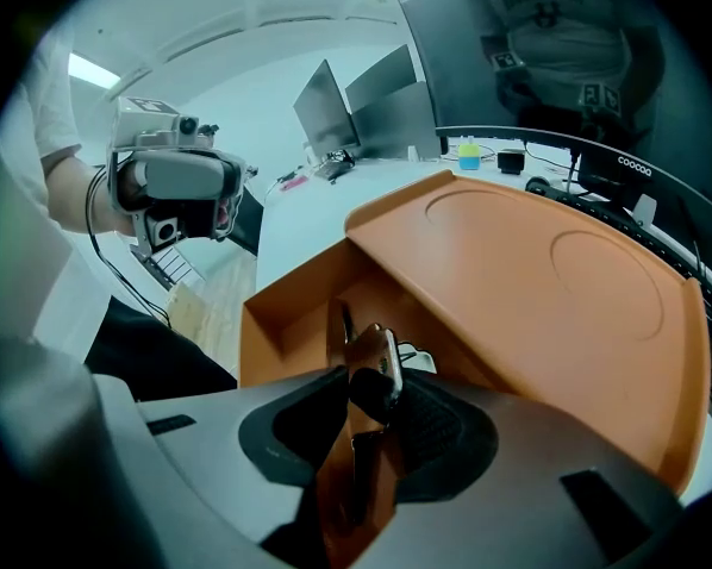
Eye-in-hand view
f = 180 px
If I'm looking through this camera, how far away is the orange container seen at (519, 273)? 6.9 cm.
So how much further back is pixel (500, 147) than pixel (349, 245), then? 32.3 cm.
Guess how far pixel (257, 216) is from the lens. 82.6 cm.
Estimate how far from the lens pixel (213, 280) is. 245.7 cm.
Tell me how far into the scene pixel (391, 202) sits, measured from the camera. 15.3 cm.
